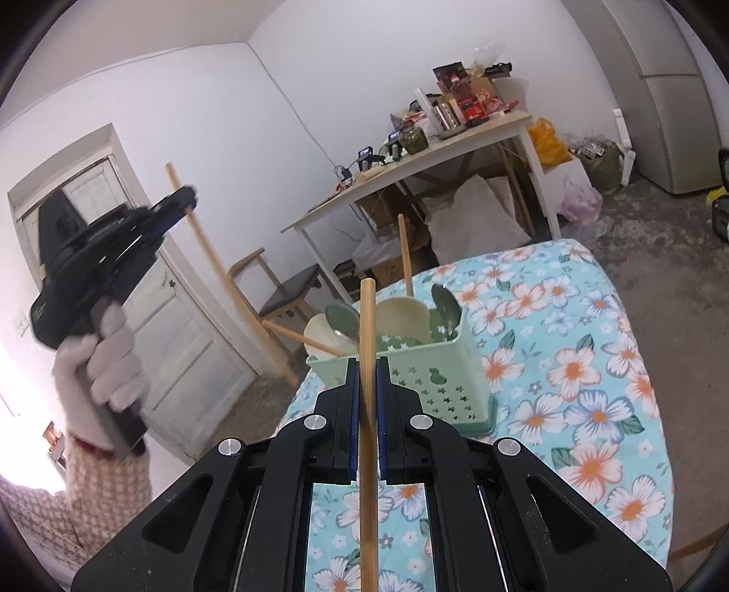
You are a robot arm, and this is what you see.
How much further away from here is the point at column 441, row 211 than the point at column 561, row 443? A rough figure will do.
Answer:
1.2 metres.
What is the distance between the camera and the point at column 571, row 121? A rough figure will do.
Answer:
1.3 metres.
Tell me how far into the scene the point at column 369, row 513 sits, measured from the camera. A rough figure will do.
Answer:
0.1 metres.
